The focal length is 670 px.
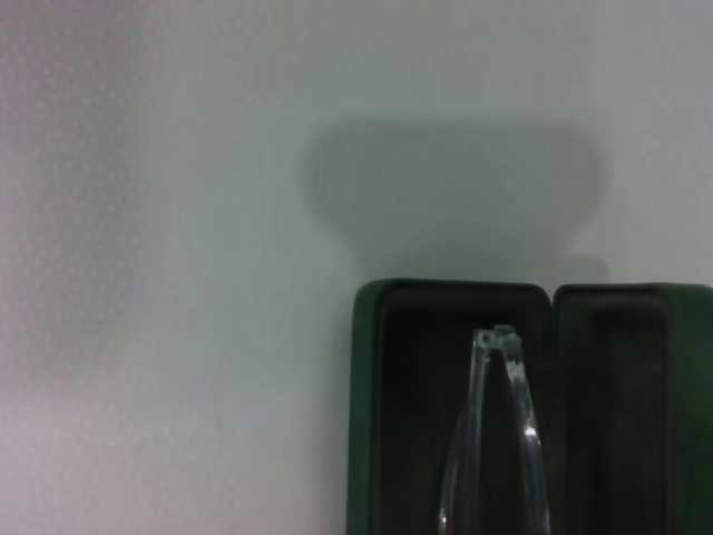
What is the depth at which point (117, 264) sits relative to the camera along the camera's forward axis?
184 mm

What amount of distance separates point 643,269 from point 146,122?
179 mm

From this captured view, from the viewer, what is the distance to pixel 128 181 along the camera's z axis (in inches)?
7.31

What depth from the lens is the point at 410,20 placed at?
0.22 meters

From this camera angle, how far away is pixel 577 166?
0.24 meters

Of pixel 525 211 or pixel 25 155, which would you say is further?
pixel 525 211

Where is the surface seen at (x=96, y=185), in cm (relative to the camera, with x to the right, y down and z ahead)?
(-7.2, -2.2, 18.3)

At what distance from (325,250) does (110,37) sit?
0.08 m

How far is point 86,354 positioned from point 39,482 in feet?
0.11

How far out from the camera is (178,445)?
18.8 cm

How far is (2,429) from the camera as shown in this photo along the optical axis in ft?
0.57

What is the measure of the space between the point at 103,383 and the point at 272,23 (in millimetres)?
114

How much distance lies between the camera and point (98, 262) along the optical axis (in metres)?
0.18

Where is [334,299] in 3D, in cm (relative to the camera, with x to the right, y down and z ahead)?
(-0.9, 0.9, 20.6)

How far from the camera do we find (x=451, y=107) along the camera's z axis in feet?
0.73

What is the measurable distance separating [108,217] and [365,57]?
0.09 meters

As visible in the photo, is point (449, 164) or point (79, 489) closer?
point (79, 489)

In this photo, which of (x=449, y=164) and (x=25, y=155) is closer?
(x=25, y=155)

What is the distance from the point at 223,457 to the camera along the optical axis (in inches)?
7.58

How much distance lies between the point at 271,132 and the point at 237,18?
3.4 cm

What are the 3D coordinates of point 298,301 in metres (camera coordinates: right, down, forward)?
(-0.020, 0.010, 0.201)
